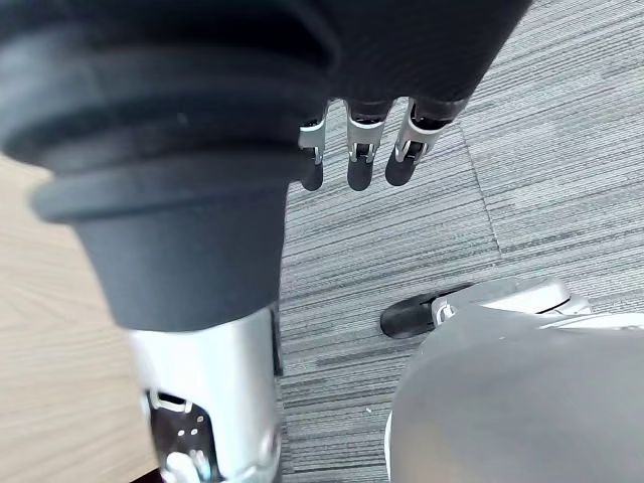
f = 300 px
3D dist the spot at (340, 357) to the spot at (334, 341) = 3.4 cm.
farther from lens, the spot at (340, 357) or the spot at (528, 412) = The spot at (340, 357).
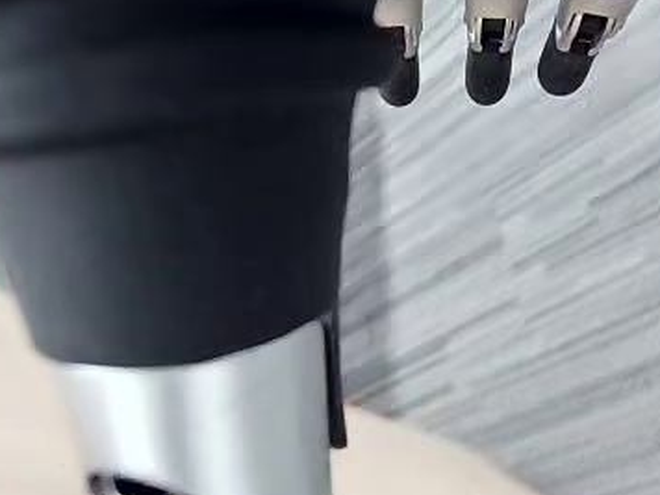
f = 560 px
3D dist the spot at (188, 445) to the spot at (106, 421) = 1.0 cm.
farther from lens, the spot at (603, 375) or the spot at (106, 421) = The spot at (603, 375).
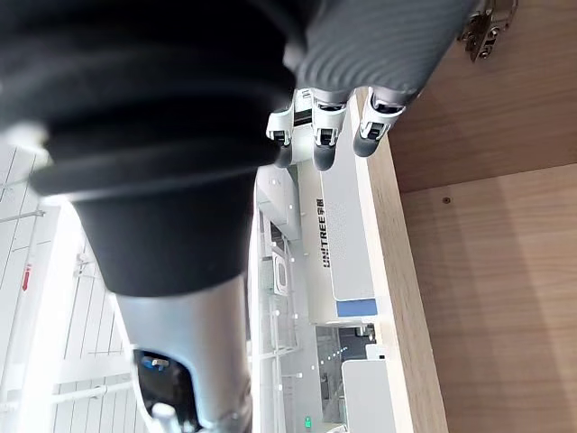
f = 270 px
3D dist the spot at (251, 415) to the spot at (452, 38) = 12.7 cm.
